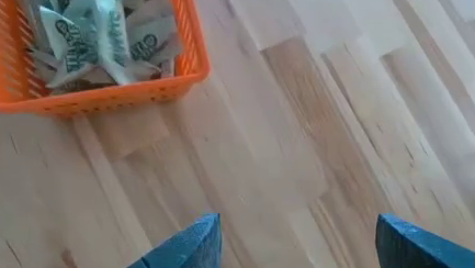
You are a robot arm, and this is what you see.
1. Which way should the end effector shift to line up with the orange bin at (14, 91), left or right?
Looks like left.
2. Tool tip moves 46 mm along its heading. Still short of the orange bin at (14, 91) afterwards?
yes
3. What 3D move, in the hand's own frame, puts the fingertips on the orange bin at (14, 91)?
It's 153 mm left, 25 mm up and 103 mm forward in the gripper's frame.
